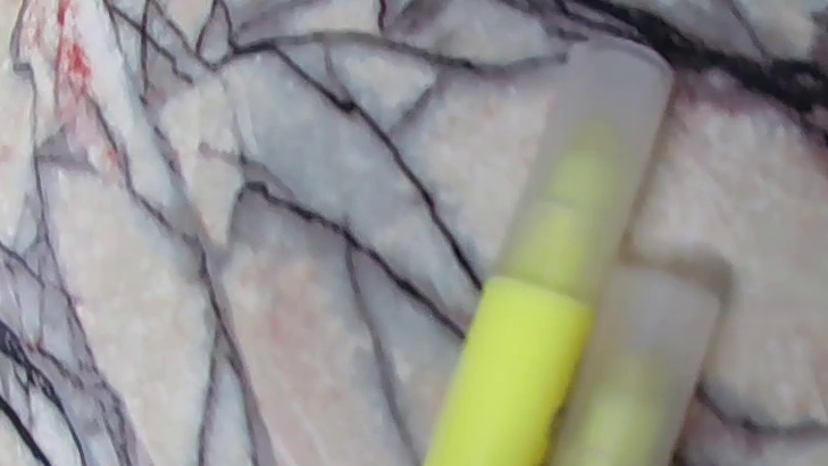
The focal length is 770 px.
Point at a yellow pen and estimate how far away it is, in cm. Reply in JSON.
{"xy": [536, 306], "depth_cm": 9.6}
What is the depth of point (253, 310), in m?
0.12
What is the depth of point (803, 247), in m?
0.10
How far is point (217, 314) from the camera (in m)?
0.12
